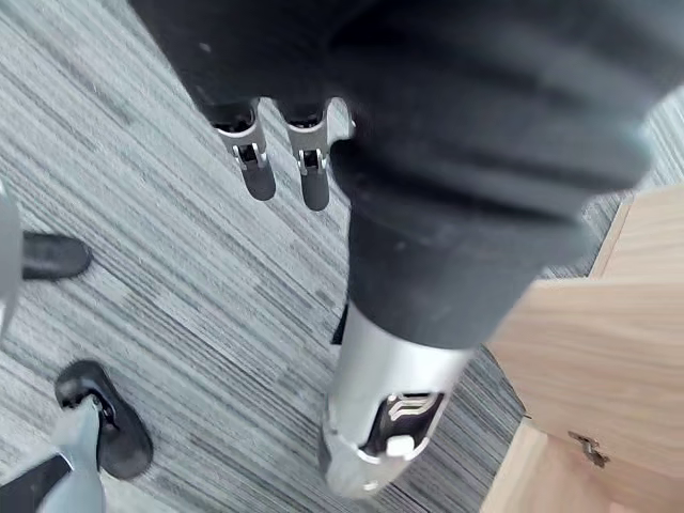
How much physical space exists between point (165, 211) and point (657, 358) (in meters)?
0.758

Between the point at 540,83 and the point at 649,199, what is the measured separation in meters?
1.335

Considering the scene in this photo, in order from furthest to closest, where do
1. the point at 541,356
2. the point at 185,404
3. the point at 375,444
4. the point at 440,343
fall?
the point at 541,356, the point at 185,404, the point at 375,444, the point at 440,343

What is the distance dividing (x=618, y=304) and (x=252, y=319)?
55.1 centimetres

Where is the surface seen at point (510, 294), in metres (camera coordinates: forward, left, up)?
(0.056, -0.027, -0.005)

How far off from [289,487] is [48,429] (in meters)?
0.369

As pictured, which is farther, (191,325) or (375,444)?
(191,325)

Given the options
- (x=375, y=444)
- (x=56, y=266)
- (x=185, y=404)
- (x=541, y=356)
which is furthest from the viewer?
(x=541, y=356)

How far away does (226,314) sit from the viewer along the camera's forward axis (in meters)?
0.549

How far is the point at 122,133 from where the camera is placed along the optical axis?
50.8 centimetres

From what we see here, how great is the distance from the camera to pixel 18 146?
0.451 meters

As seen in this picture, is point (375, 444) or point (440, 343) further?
point (375, 444)

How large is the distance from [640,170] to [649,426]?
70.7 centimetres

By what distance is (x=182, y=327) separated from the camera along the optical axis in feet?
1.712

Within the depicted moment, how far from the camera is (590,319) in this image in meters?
0.488

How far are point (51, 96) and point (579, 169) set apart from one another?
2.216ft

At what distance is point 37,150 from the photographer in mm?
460

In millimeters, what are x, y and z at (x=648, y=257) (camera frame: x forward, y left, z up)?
(871, -793, 19)

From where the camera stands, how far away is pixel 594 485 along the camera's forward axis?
0.761 metres

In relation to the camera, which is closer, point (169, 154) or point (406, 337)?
point (406, 337)

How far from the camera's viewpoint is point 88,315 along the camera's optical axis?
18.40 inches

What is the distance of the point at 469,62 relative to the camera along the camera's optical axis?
0.038m

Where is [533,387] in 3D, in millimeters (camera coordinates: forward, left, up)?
(684, -382, -259)
